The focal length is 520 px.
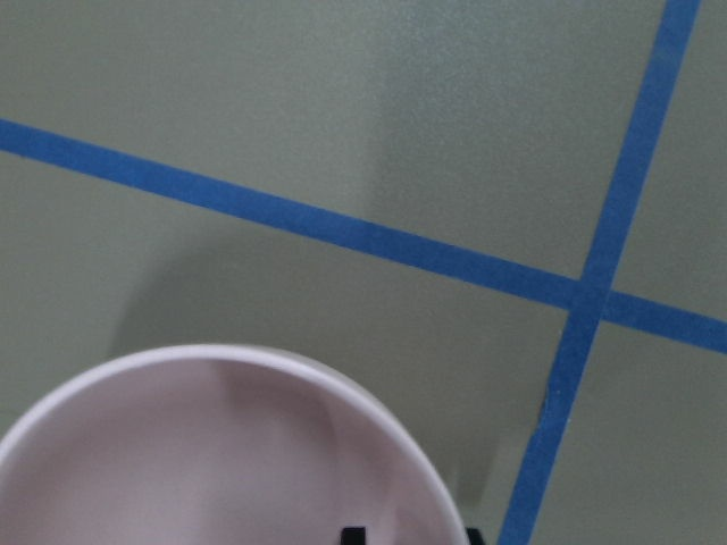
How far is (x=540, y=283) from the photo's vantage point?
6.74 inches

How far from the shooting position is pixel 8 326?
179 millimetres

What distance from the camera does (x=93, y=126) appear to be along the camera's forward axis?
0.568 feet

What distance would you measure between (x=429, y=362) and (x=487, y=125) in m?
0.080

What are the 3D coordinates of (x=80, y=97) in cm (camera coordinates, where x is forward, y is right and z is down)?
(17.3, -9.4, -5.7)

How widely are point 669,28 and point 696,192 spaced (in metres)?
0.052

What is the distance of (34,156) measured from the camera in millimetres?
175

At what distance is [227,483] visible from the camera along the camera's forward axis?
0.170 meters

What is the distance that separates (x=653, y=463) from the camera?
174 mm

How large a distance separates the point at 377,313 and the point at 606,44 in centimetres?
11.2

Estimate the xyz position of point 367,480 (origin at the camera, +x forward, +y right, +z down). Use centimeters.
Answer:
(16.7, 0.1, 6.7)

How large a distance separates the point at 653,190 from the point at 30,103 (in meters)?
0.206

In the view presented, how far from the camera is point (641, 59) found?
165mm

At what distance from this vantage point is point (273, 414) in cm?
16.6

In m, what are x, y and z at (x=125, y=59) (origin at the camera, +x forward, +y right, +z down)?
(0.171, -0.078, -0.069)

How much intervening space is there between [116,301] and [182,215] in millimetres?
37

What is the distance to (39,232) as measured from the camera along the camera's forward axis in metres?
0.176

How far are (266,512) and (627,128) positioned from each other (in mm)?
171
